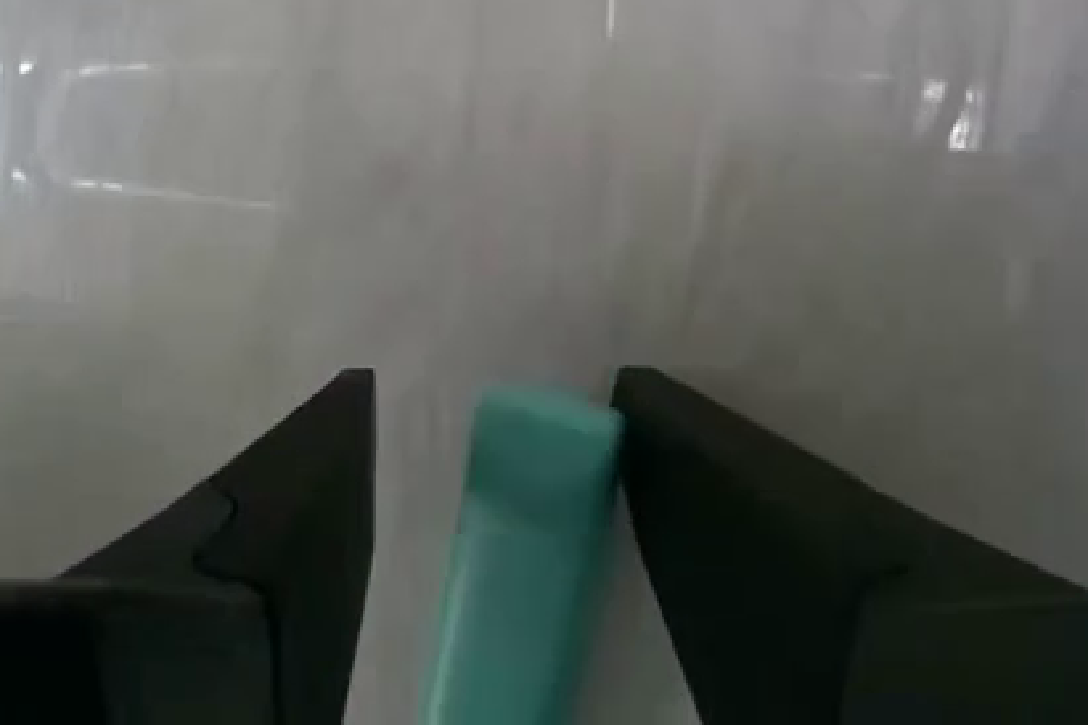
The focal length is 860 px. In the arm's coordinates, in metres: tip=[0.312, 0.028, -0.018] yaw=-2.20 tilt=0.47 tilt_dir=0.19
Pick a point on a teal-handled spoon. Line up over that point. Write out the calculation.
Teal-handled spoon: at (522, 551)
Where the gripper would land: (505, 405)
Offset right in the image ≈ 0.007 m
Offset up in the image ≈ -0.011 m
Image right, in the arm's axes = (cos(yaw), sin(yaw)) = (cos(-2.20), sin(-2.20)) = (-0.589, -0.808)
Image up, in the arm's axes = (-sin(yaw), cos(yaw)) = (0.808, -0.589)
Move = offset right × image right + offset up × image up = 0.007 × (-0.589, -0.808) + (-0.011) × (0.808, -0.589) = (-0.013, 0.001) m
New position = tip + move = (0.312, 0.028) + (-0.013, 0.001) = (0.299, 0.029) m
Distance to move = √((-0.013)² + 0.001²) = 0.013 m
Lined up already (within 0.02 m)? 0.013 < 0.02, so yes
